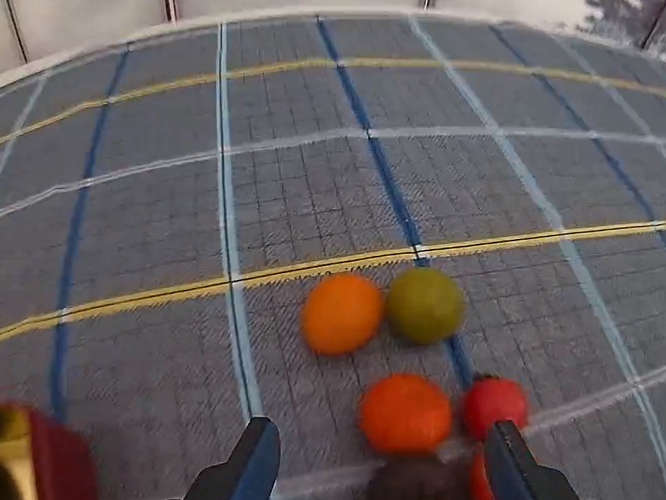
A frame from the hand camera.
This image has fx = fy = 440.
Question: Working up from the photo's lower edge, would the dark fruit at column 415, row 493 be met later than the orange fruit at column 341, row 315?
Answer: No

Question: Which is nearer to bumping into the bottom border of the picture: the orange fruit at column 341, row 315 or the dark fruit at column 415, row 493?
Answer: The dark fruit

